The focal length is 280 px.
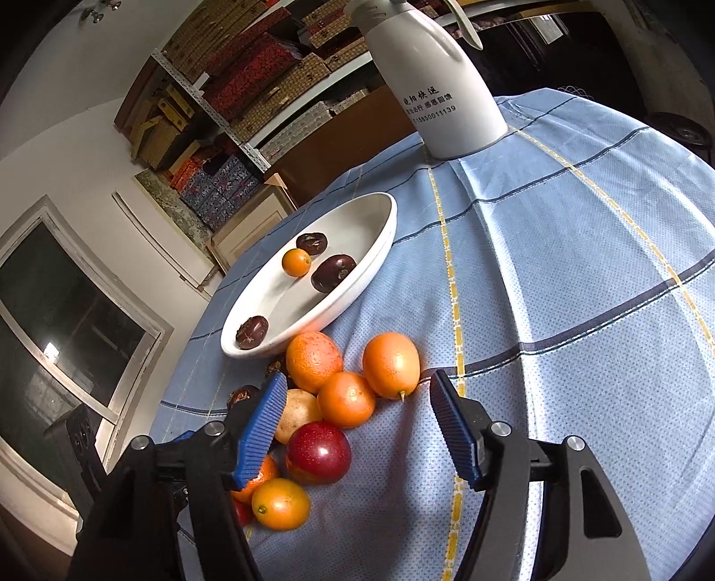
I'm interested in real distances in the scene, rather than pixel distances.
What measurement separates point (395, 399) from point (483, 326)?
7.0 cm

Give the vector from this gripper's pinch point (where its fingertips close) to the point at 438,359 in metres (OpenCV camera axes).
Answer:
(0.047, -0.003, 0.033)

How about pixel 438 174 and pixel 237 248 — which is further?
pixel 237 248

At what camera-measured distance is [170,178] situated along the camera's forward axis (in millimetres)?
1295

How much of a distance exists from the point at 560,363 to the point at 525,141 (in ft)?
1.00

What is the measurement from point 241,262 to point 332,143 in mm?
729

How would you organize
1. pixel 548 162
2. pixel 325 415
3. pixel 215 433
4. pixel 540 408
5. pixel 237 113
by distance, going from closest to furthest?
pixel 215 433 < pixel 540 408 < pixel 325 415 < pixel 548 162 < pixel 237 113

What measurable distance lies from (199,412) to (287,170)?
46.16 inches

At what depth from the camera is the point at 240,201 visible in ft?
4.53

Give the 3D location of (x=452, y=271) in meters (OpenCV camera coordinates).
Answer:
(0.073, -0.026, 0.206)

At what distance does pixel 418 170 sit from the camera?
374 millimetres

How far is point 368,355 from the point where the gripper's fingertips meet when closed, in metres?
0.03

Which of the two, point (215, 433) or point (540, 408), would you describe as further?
point (540, 408)

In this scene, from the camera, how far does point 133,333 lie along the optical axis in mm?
1100

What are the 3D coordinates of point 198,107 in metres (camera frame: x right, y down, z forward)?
(-0.848, -1.039, 0.978)

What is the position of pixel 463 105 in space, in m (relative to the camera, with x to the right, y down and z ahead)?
(0.139, -0.266, 0.276)

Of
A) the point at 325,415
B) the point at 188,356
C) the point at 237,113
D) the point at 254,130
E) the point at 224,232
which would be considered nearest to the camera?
the point at 325,415

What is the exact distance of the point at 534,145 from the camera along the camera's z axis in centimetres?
24.4

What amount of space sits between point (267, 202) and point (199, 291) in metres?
0.66

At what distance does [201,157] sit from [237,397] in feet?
5.42

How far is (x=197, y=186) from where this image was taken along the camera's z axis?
1.32 metres

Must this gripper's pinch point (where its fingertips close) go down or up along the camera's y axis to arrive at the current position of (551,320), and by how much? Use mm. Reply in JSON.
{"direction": "up", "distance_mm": 28}

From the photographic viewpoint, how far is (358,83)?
940 millimetres

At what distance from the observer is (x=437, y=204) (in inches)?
11.19

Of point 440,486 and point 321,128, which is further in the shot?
point 321,128

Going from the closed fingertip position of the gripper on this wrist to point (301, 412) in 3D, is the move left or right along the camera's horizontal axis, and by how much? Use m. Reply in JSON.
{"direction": "left", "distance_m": 0.040}

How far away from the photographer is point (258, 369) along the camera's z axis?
0.951 ft
